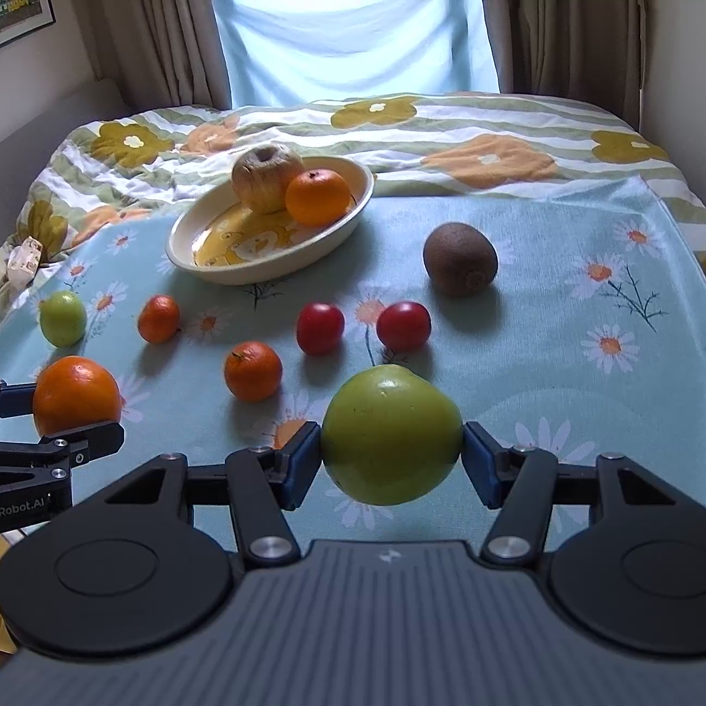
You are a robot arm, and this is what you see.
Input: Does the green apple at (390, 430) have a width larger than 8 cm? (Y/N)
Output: N
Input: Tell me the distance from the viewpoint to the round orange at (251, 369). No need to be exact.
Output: 22 cm
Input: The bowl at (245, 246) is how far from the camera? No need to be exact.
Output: 35 cm
